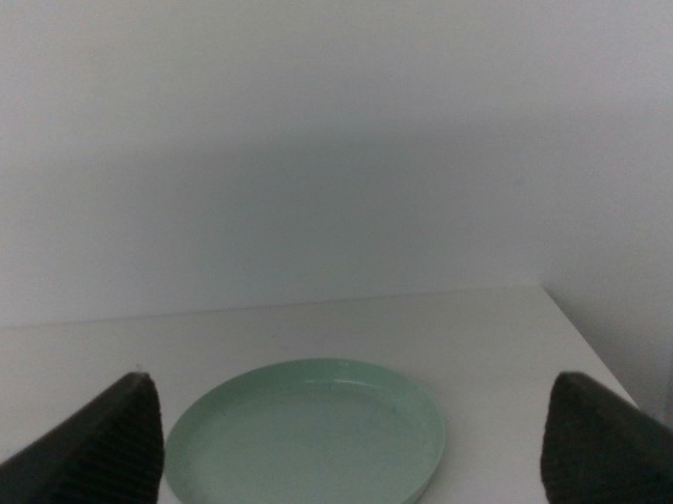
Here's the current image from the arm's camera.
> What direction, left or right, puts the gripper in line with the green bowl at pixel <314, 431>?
Left
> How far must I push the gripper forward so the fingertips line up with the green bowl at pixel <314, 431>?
Approx. 0.283 meters
